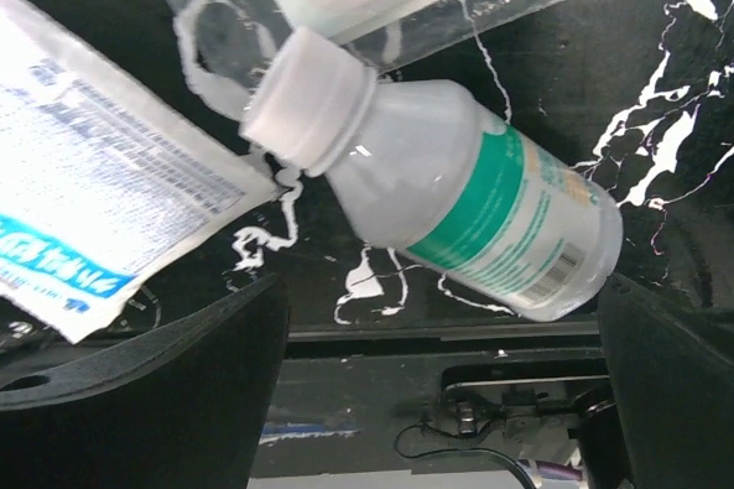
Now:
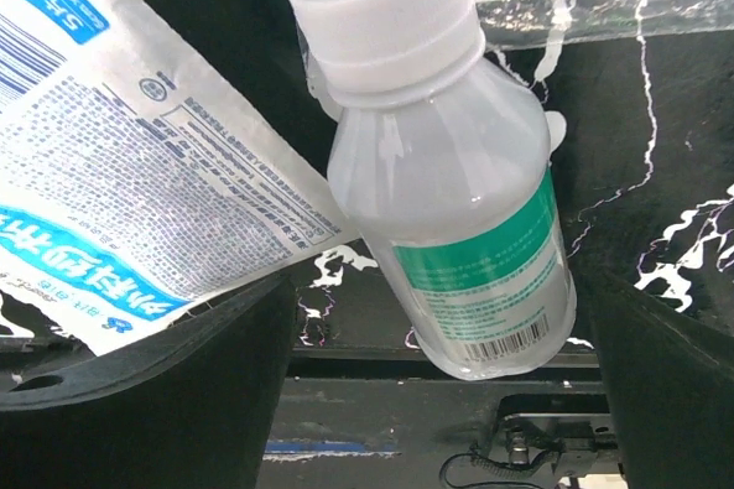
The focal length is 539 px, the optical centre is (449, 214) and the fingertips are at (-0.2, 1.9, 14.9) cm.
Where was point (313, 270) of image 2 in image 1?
[234, 253]
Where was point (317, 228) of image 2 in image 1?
[223, 192]
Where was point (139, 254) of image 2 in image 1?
[79, 234]
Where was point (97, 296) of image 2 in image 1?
[52, 278]
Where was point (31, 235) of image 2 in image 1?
out of view
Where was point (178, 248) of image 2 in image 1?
[111, 224]
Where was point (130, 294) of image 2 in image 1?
[80, 272]
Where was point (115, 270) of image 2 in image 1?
[64, 251]
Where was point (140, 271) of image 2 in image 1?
[84, 250]
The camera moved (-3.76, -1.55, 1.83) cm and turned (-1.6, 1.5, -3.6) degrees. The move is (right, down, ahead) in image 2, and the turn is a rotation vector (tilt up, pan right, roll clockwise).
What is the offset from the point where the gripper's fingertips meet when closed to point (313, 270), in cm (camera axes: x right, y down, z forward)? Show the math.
Same point in image 1: (234, 253)
Lens distortion: small
Corrected for the turn = (234, 253) rotated by (1.6, -1.5, 3.6) degrees = (216, 224)
Disparity in x = 216 - 313 = -97 px
Pixels from centre = 216 - 449 = -233 px
Depth = (focal length * move right - pixels from centre * move ahead) / disparity = (539 * (-3.76) - (-233) * 1.83) / (-97) = (-2026.64 - (-426.39)) / (-97) = -1600.25 / (-97) = 16.5 cm
Right of the camera = (x - centre x) * depth / focal length = (313 - 449) * 16.5 / 539 = -4.2 cm
Down from the camera = (y - centre y) * depth / focal length = (270 - 214) * 16.5 / 539 = 1.7 cm
From the fingertips = (right, down, depth) - fingertips = (-4.2, 1.7, 16.5) - (-0.2, 1.9, 14.9) = (-4.0, -0.2, 1.6) cm
Between the fingers? maybe
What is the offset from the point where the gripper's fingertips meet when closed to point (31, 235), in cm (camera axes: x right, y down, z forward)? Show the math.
Same point in image 1: out of view, so can't triangulate
Depth by eye: about 12.9 cm
Right of the camera: about -10.2 cm
Down from the camera: about 0.5 cm
From the fingertips = (right, down, depth) - fingertips = (-10.2, 0.5, 12.9) - (-0.2, 1.9, 14.9) = (-10.0, -1.4, -2.0) cm
Between the fingers? no
